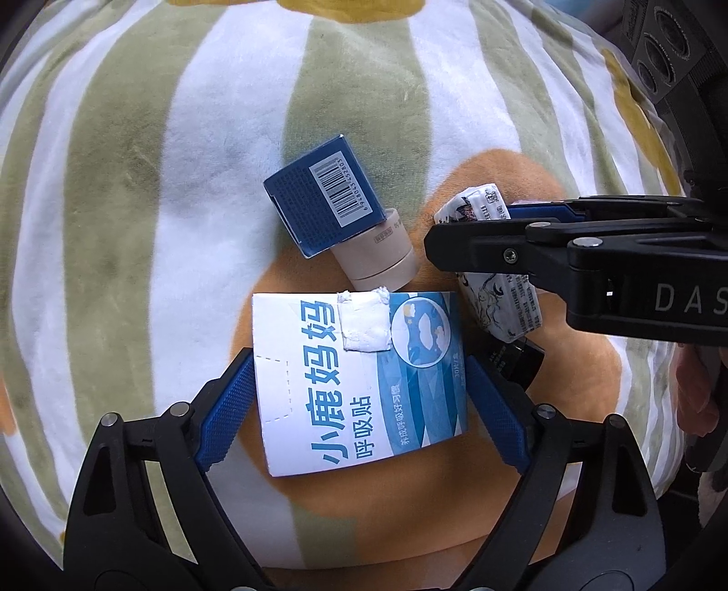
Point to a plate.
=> I don't see any plate in this image.
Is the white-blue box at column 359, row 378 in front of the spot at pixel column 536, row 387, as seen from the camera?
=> Yep
